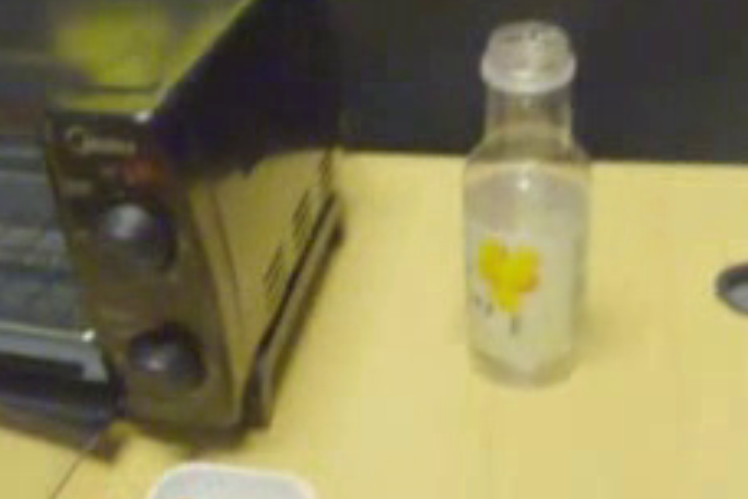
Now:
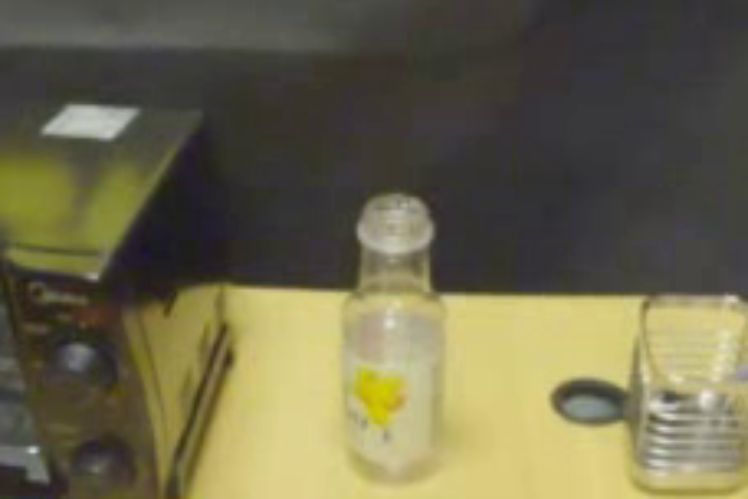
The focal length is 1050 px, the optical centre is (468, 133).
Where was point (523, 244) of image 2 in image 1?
[683, 105]
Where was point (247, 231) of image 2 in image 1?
[360, 87]
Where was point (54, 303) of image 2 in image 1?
[97, 153]
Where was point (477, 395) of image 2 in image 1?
[626, 279]
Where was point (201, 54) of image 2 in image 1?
out of view
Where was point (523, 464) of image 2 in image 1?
[678, 365]
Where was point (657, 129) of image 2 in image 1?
out of view
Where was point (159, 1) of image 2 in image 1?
out of view
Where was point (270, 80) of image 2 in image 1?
out of view
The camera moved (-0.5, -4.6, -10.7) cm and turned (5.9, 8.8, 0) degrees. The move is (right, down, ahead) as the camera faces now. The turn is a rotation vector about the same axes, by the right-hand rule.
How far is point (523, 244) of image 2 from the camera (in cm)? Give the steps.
Match in image 1: (683, 105)
Lens distortion: too large to triangulate
Depth ≈ 93.3 cm
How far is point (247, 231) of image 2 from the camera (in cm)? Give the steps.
Match in image 1: (360, 87)
Lens distortion: too large to triangulate
Depth ≈ 91.2 cm
